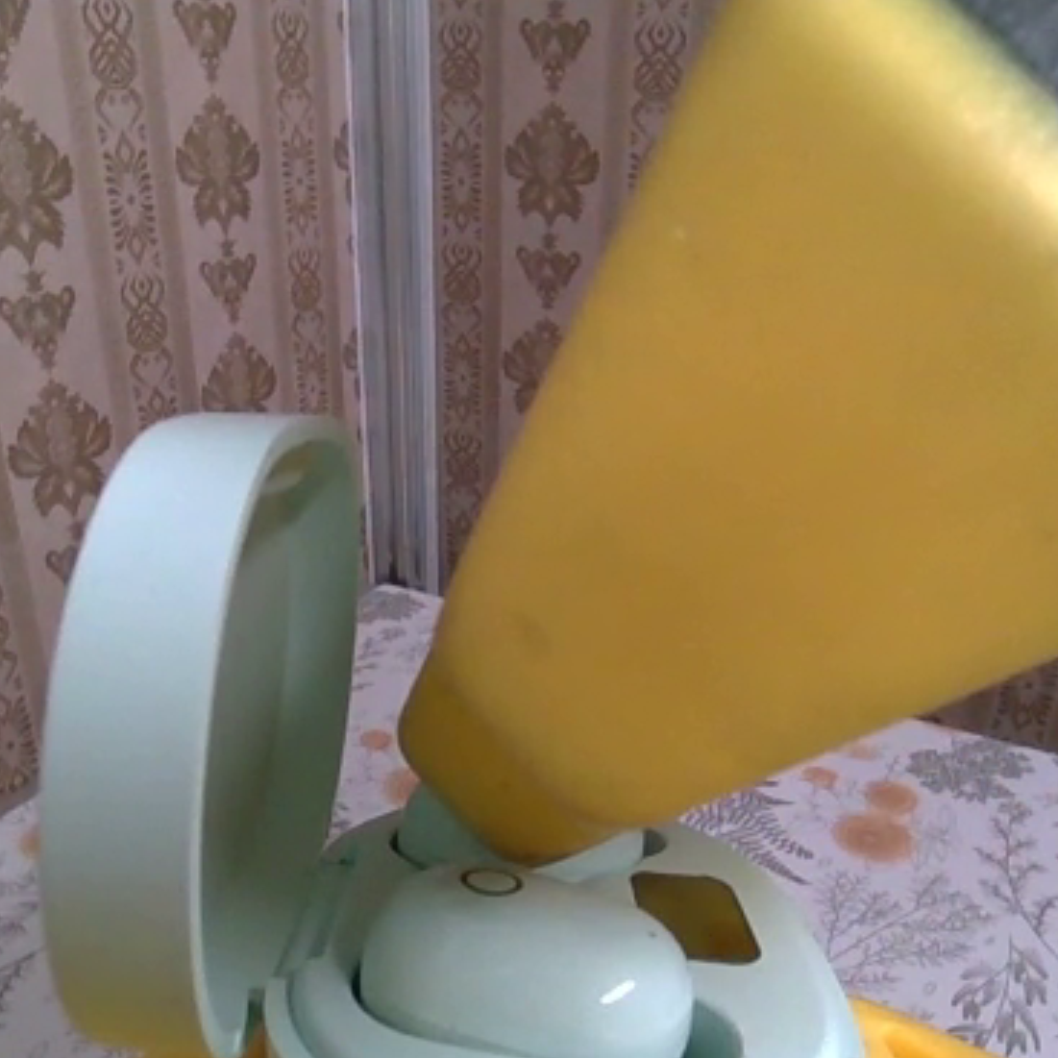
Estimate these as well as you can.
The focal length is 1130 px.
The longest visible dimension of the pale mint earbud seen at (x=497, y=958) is 0.02 m.
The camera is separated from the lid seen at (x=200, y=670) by 0.05 m.
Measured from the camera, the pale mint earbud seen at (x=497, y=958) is 0.07 m away.
